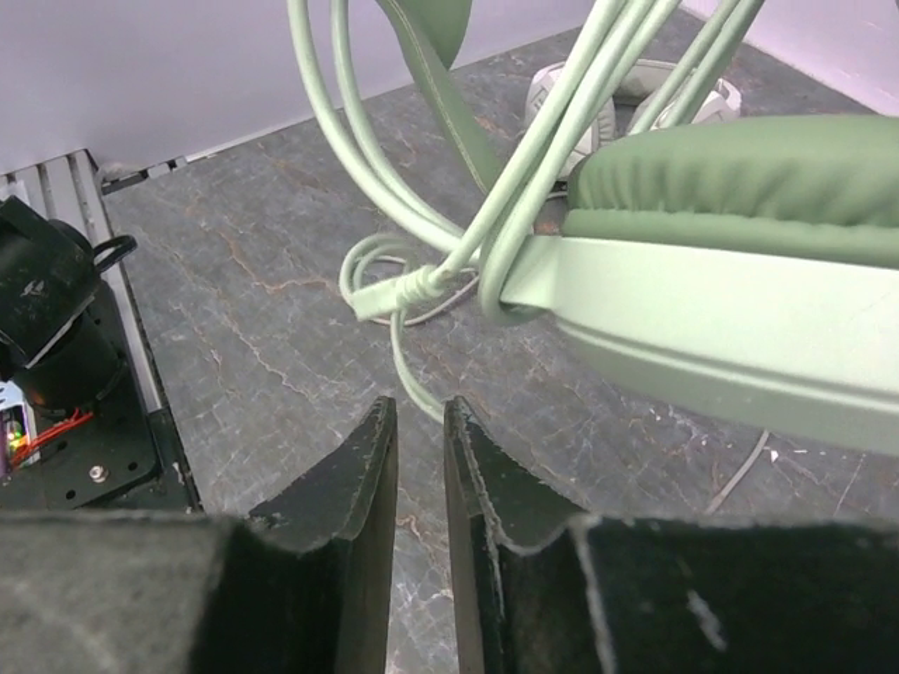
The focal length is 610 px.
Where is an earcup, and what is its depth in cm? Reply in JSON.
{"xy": [861, 190], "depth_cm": 8.1}
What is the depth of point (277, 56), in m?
0.661
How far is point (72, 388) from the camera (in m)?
0.403
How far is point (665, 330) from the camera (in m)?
0.099
